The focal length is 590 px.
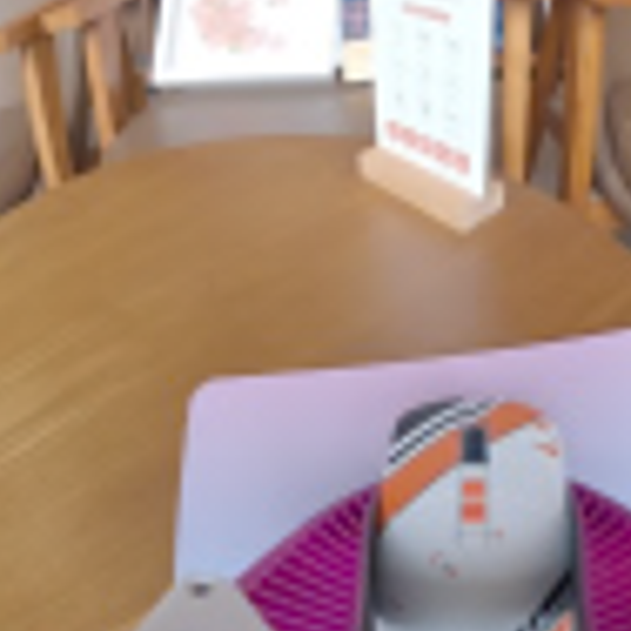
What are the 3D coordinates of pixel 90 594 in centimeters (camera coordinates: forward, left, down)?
(22.2, 10.7, 12.0)

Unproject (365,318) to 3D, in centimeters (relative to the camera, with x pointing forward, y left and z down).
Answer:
(31.6, -2.7, 0.2)

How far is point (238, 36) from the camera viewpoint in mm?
821

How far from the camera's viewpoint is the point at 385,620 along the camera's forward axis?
0.438 feet

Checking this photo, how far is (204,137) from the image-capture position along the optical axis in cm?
71.6

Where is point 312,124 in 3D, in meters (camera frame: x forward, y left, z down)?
(0.702, 0.011, -0.233)

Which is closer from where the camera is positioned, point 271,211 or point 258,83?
point 271,211

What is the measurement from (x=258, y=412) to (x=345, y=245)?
0.132 metres

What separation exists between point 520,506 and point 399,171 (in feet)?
0.976

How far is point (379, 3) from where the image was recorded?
0.334 meters

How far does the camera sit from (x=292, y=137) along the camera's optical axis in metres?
0.476

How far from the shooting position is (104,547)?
239mm

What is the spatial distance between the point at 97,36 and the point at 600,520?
83.7cm

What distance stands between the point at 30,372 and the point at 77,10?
21.50 inches

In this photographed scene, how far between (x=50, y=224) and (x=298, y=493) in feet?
1.038

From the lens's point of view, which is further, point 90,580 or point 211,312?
point 211,312

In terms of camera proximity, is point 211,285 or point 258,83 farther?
point 258,83

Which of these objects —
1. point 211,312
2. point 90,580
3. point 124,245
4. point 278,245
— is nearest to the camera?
point 90,580

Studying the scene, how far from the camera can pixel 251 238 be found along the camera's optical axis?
38.2cm

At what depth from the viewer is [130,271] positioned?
1.232 ft

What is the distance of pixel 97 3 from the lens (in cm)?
67.4

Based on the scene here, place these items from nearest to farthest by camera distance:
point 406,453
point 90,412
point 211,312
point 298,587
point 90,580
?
point 298,587 → point 406,453 → point 90,580 → point 90,412 → point 211,312

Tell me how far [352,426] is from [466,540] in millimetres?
135
